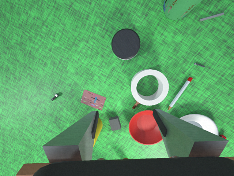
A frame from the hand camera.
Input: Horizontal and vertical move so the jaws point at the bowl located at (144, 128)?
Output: right: 9.8cm, down: 22.7cm
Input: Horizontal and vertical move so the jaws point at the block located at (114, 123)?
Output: left: 1.1cm, down: 20.2cm
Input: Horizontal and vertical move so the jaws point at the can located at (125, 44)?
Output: right: 2.3cm, up: 5.5cm
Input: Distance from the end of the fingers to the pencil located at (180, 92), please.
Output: 30.3cm
